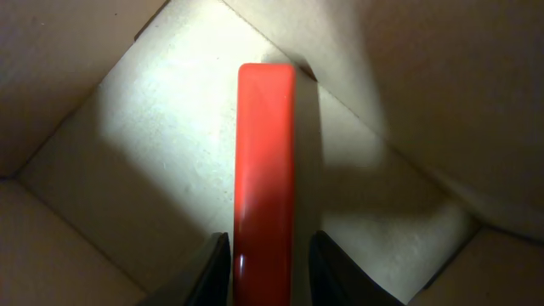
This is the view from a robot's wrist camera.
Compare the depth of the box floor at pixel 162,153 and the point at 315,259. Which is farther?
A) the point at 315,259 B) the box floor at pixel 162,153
B
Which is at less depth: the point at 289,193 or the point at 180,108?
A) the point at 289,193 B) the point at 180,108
A
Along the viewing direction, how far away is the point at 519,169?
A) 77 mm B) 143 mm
A
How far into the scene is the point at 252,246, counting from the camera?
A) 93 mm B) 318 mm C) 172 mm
A
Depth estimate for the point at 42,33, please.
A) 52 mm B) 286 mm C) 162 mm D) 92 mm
D
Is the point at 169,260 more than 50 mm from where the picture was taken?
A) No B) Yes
B
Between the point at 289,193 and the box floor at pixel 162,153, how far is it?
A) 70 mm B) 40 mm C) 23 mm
A
